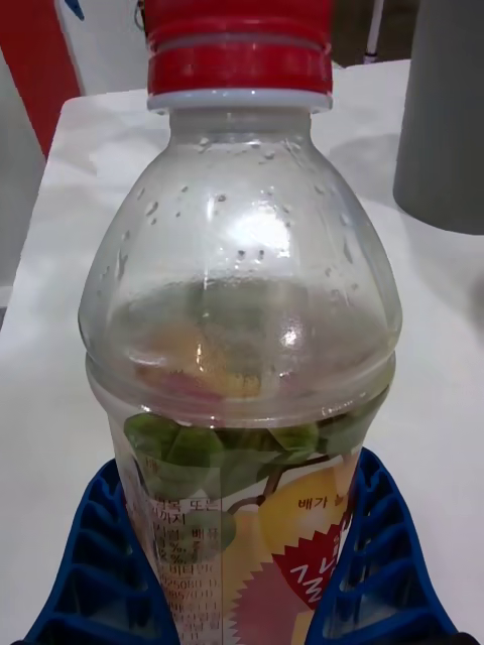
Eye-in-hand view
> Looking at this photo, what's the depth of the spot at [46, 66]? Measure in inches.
45.6 in
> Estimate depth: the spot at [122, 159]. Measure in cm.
57.5 cm
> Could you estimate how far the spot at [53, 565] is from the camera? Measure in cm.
20.9 cm
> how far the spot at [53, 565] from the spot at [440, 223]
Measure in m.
0.439 m
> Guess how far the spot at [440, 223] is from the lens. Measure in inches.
16.2 in
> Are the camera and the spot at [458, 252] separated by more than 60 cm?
No
